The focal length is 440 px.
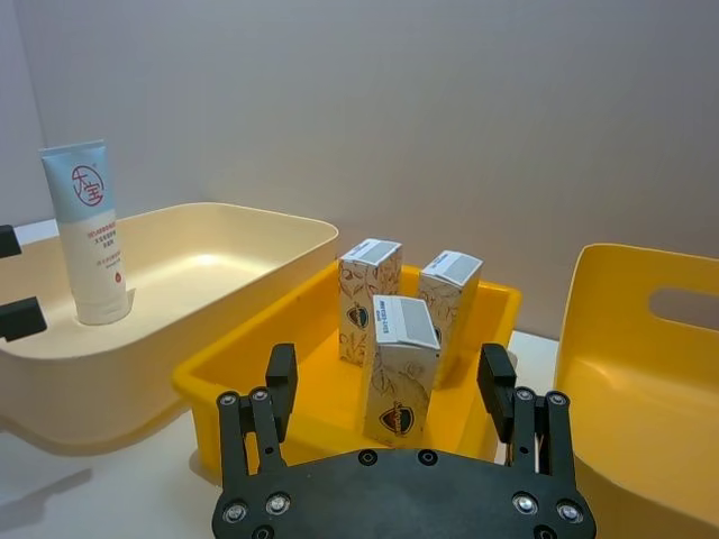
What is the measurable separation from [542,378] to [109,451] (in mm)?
350

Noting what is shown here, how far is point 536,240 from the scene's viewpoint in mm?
437

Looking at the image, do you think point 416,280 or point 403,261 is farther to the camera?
point 403,261

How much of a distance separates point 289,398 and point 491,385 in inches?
2.84

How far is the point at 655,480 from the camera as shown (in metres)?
0.296

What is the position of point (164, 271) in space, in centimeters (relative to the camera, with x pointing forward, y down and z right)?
(56.9, 0.2, -25.5)

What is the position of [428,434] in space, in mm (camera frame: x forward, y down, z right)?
(319, 119, 49)

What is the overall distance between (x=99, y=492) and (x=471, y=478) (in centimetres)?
25.5

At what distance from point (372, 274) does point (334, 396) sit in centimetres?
10.3

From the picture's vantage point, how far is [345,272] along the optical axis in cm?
36.3

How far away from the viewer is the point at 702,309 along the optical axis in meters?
0.391

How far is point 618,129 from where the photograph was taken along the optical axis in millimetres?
375

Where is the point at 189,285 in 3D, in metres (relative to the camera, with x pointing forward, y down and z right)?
(0.544, 0.020, -0.212)

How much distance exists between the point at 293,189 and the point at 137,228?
197 mm

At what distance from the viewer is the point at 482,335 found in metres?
0.406

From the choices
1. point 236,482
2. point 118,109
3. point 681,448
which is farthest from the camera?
point 118,109

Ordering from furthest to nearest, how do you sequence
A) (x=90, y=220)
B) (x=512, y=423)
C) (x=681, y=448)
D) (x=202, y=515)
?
1. (x=90, y=220)
2. (x=681, y=448)
3. (x=202, y=515)
4. (x=512, y=423)

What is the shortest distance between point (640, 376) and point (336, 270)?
0.292 m

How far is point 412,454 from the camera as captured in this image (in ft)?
0.397

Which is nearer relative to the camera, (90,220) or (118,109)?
(90,220)

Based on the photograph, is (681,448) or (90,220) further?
(90,220)

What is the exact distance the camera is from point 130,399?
0.292 m

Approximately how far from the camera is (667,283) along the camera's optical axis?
0.365m
